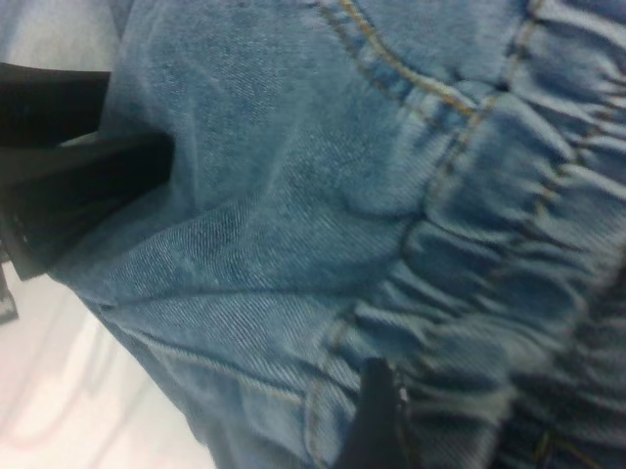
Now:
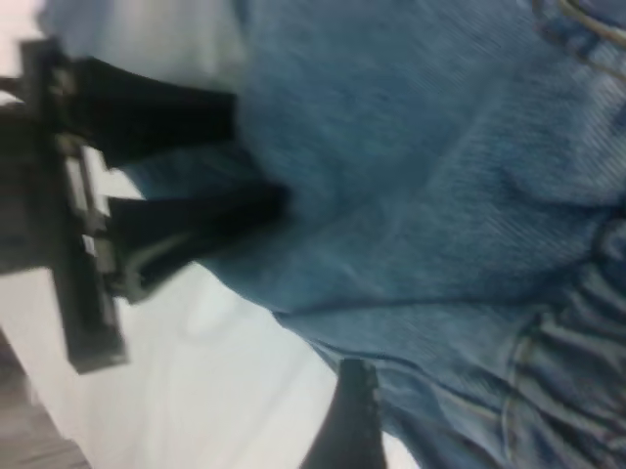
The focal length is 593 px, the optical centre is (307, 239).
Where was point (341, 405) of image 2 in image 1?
on the gripper
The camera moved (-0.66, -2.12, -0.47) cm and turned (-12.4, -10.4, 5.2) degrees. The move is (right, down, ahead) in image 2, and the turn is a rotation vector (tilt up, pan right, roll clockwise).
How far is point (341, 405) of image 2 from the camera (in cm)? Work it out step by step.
Match in image 1: it moves with the camera, so can't triangulate
Depth ≈ 10.4 cm
